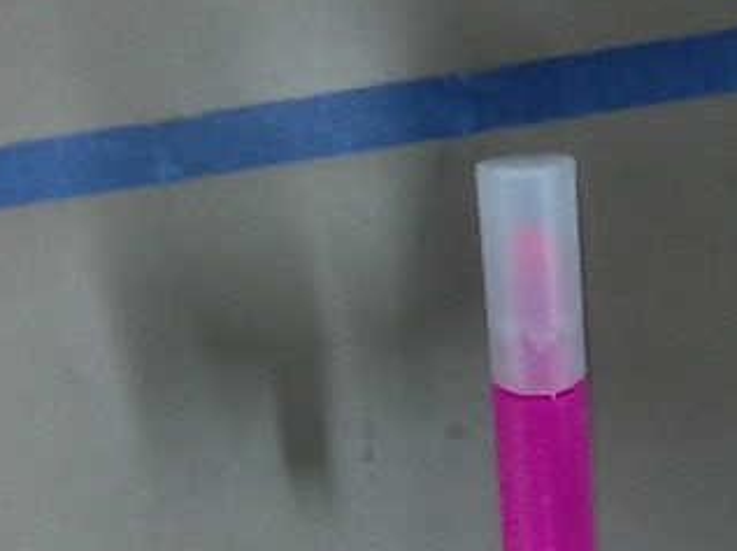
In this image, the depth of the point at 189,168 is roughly 0.177 metres.
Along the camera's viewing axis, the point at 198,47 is 0.172 metres out.
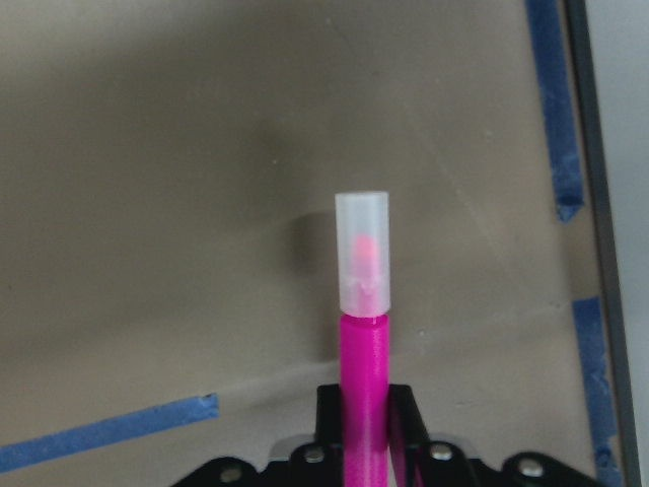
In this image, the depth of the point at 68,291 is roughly 0.161 metres.
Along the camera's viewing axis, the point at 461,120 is 0.154 metres out.
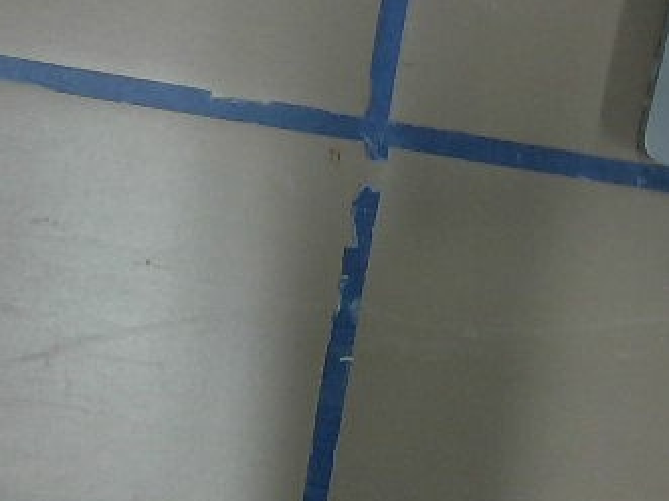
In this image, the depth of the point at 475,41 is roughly 0.346 metres.
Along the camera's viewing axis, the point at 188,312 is 0.371 metres out.
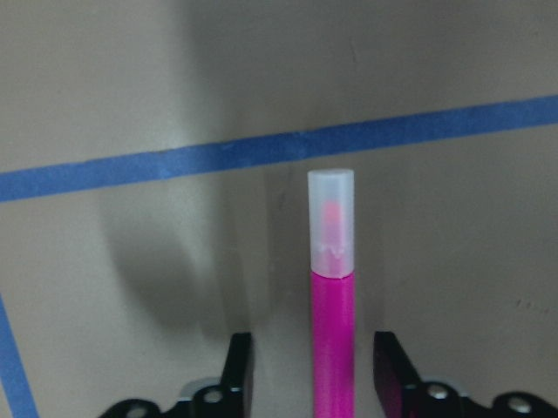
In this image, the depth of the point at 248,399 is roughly 0.119 metres.
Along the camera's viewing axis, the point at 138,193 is 0.143 metres out.
